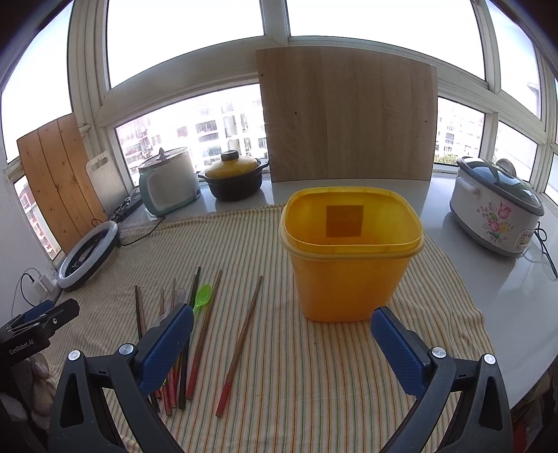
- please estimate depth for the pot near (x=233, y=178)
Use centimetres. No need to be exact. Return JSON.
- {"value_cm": 50}
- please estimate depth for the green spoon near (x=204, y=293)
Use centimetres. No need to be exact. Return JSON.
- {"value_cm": 32}
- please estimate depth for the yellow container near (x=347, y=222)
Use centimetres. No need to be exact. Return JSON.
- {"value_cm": 28}
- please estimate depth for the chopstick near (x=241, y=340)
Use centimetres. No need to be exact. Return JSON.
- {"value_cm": 25}
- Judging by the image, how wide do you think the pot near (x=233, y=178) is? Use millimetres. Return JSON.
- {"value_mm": 151}
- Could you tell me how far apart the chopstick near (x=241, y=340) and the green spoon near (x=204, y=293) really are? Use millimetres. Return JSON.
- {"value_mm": 105}
